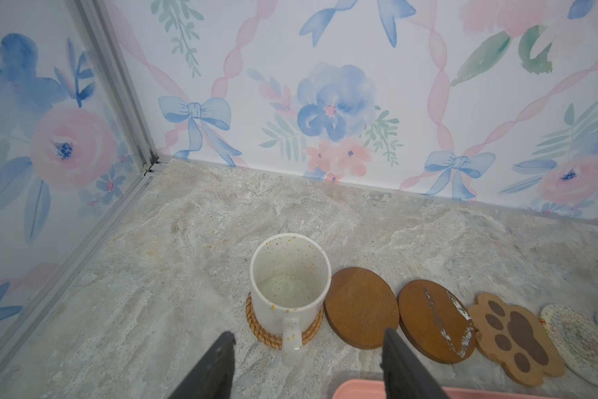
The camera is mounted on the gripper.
Q1. lateral offset of the paw-print coaster located at (x=513, y=341) from the gripper fingers? A rough figure will do.
A1. Right by 30 centimetres.

Q2. My camera shows the tan rattan coaster located at (x=272, y=340); should I move up or down in this frame to point straight at it?
A2. Down.

Q3. Moving forward 20 centimetres along where it's aimed, does the hand stay short of the tan rattan coaster located at (x=272, y=340)?
A3. No.

Q4. need to line the fingers up with the tan rattan coaster located at (x=272, y=340), which way, left or right?
A4. Left.

Q5. Forward gap along the approach axis between gripper tips and the paw-print coaster located at (x=513, y=341)? A rough figure will do.
A5. ~15 centimetres.

